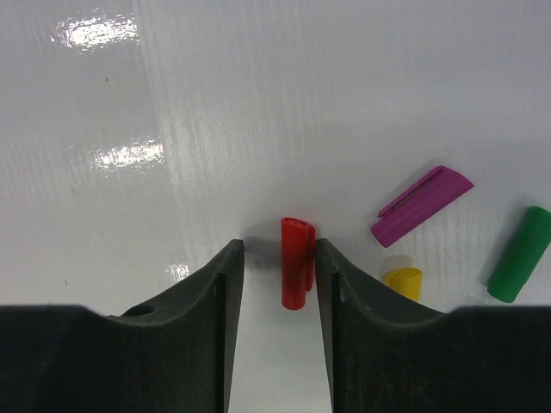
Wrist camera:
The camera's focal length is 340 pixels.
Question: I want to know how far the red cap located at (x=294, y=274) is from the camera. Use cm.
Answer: around 14.9 centimeters

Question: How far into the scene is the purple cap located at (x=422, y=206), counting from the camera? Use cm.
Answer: around 13.3 centimeters

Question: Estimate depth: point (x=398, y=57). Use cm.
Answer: around 12.5 centimeters

